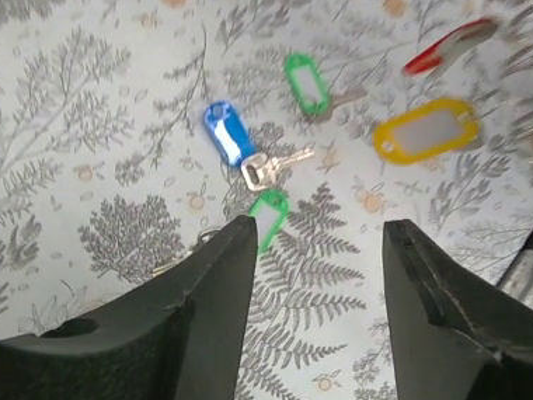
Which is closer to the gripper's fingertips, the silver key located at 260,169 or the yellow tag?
The silver key
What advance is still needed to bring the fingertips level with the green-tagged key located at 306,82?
22.1 cm
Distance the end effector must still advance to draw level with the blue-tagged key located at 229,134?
17.0 cm
